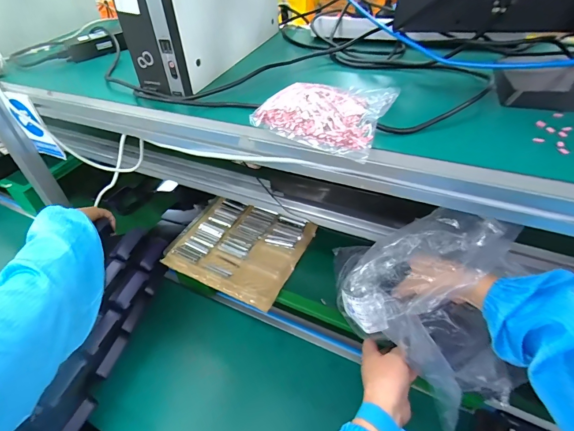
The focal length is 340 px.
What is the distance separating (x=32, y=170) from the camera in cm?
73.9

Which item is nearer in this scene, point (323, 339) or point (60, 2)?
point (323, 339)

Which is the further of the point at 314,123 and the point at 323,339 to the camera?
the point at 323,339

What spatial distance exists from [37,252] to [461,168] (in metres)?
0.564

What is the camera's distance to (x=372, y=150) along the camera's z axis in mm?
377

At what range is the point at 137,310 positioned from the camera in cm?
65.7

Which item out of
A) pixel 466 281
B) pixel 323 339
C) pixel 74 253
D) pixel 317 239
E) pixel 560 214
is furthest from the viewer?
pixel 317 239

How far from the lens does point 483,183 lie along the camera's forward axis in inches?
14.06

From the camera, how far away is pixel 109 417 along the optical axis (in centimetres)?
53.6

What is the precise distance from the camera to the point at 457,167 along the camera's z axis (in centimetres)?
35.5

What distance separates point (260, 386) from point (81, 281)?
36.9 cm

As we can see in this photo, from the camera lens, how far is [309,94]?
1.333 feet

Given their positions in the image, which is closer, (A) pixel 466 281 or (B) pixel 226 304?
(A) pixel 466 281

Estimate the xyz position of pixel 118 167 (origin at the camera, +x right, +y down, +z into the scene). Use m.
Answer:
(-0.356, -0.101, 0.677)

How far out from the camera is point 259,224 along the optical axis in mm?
736

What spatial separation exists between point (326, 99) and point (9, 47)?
804mm

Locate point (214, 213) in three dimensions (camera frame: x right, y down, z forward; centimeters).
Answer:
(-17.0, -0.3, 76.3)

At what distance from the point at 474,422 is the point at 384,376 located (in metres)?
0.293

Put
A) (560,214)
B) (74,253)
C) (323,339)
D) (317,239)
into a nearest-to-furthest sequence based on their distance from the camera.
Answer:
1. (560,214)
2. (74,253)
3. (323,339)
4. (317,239)

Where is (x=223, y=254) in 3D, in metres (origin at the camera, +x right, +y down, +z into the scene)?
(-0.132, 0.079, 0.678)

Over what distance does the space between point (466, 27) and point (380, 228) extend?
29.6cm

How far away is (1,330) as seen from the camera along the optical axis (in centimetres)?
37.1

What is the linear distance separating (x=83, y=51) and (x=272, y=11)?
0.405m
